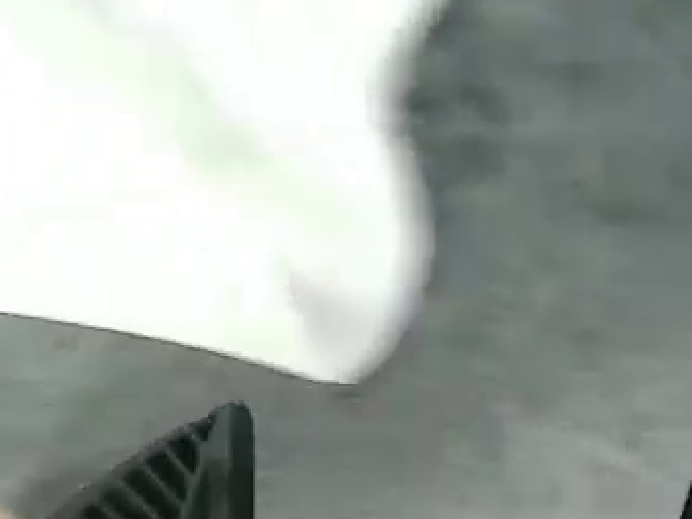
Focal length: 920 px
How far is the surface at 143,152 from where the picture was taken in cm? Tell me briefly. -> Somewhere near 20 cm.
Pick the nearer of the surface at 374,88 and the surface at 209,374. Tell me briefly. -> The surface at 374,88 is closest.
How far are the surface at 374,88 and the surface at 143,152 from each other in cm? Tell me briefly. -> approx 5 cm
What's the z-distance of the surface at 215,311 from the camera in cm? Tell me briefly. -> Roughly 21 cm from the viewpoint.
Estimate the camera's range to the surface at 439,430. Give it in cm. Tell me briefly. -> Its depth is about 23 cm.
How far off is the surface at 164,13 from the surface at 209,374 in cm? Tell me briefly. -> ~9 cm
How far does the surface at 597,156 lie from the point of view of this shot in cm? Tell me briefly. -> It's about 19 cm away.
